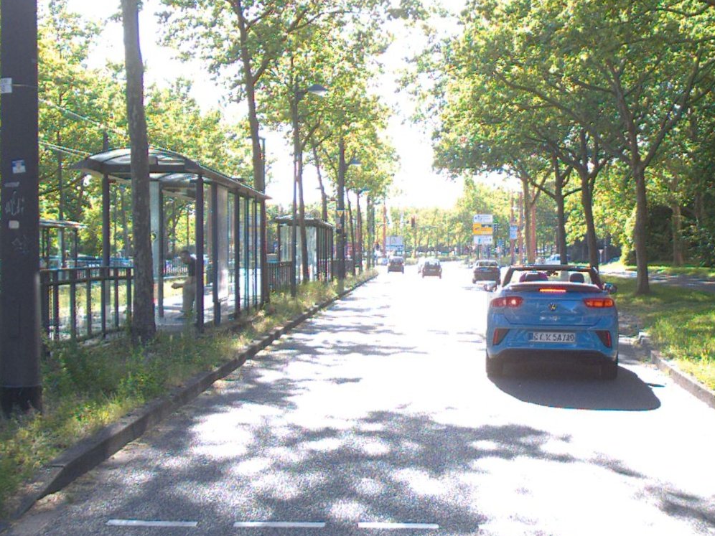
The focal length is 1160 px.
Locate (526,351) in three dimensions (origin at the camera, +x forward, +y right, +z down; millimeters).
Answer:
(14565, 2139, 1000)

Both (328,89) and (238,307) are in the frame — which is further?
(328,89)

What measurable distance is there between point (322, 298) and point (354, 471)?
27105 millimetres

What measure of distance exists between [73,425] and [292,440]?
1.77 meters

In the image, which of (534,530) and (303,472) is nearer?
(534,530)

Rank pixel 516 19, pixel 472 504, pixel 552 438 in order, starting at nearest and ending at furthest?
pixel 472 504 → pixel 552 438 → pixel 516 19

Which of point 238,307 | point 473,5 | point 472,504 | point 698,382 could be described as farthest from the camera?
point 238,307

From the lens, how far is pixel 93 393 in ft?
36.2

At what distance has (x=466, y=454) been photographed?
29.7ft

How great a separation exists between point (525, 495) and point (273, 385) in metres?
6.59

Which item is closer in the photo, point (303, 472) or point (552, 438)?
point (303, 472)

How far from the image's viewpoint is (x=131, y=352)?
14.2m

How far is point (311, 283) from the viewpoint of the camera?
116 feet

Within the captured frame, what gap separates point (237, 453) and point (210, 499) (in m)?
1.64

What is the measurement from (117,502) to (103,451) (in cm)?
142

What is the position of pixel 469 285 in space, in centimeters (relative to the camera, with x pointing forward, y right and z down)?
(6517, 634, 92)

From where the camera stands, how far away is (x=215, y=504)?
724 centimetres

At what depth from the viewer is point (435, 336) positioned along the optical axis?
74.5 ft

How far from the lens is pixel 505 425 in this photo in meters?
10.8

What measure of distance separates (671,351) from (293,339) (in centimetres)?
710

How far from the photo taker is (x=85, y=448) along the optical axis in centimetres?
840

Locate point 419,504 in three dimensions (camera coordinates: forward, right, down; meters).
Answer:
(7.28, 0.39, 1.41)

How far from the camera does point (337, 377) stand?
14.9m
